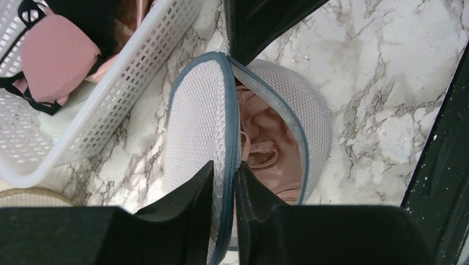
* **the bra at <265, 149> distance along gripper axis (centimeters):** 3.1
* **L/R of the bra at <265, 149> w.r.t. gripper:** right
